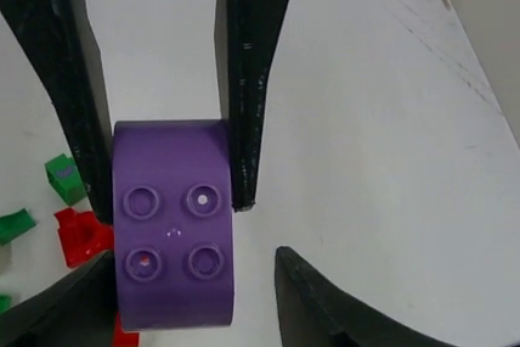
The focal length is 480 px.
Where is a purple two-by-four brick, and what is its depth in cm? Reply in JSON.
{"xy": [169, 164], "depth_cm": 13.0}
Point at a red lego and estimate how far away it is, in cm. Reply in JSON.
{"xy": [85, 238], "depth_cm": 38.2}
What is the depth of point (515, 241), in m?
0.486
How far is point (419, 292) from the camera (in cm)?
43.9
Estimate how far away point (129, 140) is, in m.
0.133
